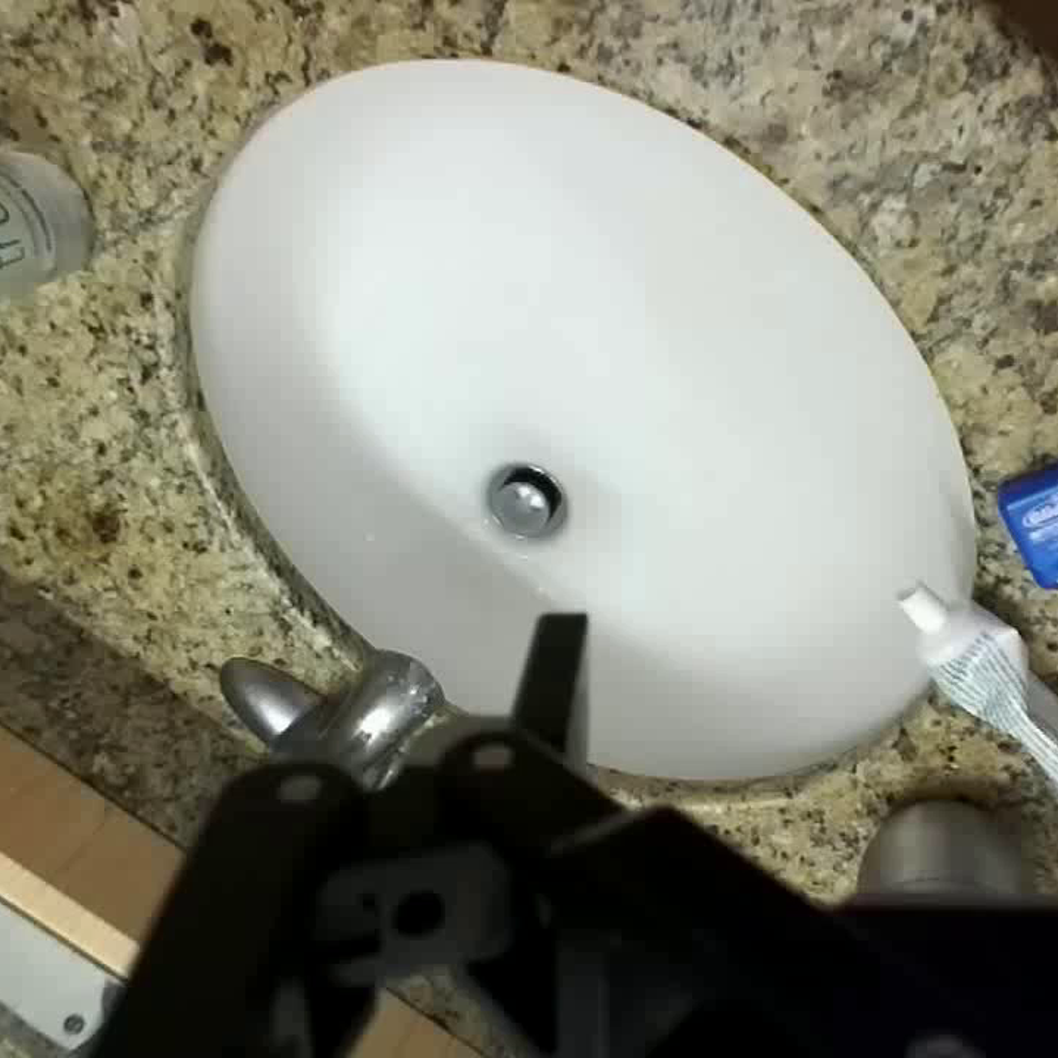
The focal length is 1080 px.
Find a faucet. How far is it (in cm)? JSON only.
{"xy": [362, 722], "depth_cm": 52.6}
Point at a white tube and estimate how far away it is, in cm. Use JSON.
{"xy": [1044, 722], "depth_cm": 52.0}
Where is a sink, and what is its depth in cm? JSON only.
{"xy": [588, 369], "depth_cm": 51.7}
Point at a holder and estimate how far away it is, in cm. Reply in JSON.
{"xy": [941, 848], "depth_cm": 53.3}
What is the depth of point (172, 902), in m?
0.09
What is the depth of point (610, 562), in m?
0.57
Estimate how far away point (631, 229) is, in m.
0.48
